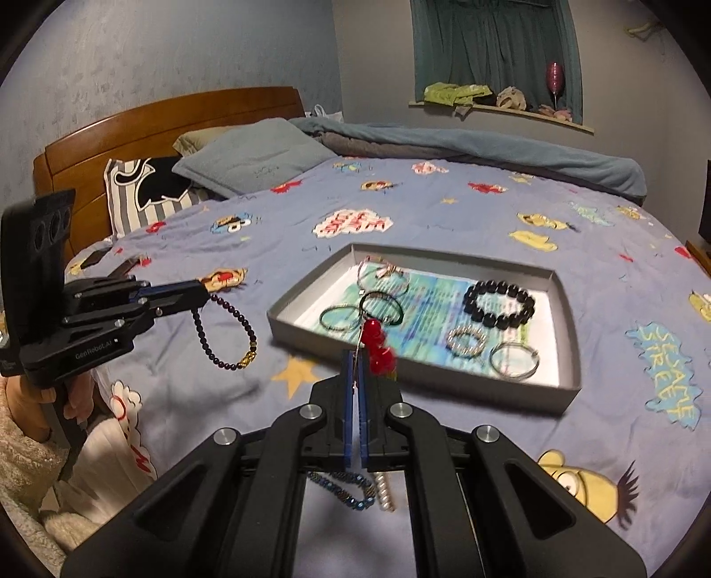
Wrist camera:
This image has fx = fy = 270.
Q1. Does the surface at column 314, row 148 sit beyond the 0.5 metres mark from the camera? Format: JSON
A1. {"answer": true}

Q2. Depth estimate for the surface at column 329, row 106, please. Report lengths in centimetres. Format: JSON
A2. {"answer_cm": 198.8}

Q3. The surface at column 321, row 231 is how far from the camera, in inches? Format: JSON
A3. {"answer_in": 20.9}

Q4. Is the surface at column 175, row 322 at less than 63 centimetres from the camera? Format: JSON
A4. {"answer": true}

